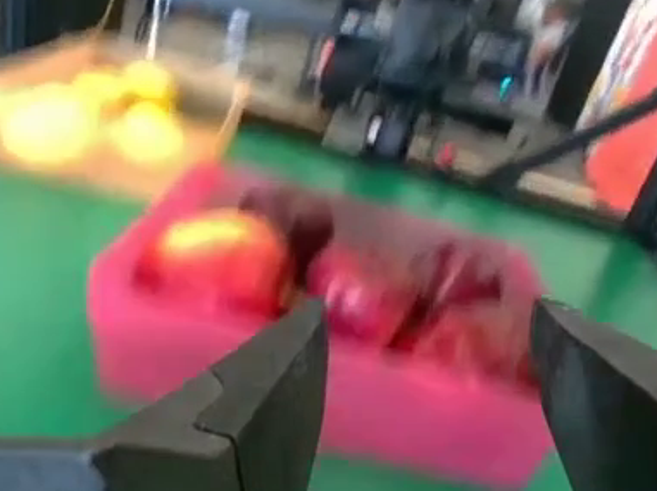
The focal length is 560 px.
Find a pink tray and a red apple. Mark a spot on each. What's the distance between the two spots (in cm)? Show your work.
Pink tray: pixel (431, 422), depth ≈ 27.3 cm
Red apple: pixel (216, 262), depth ≈ 29.5 cm
Gap across the image ≈ 13.6 cm
Depth gap = 29.5 - 27.3 = 2.2 cm
Distance = √(gap across the image² + depth gap²) = √(13.6² + 2.2²) = 13.8 cm
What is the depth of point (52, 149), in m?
0.450
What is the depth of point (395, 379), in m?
0.258
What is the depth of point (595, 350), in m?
0.081
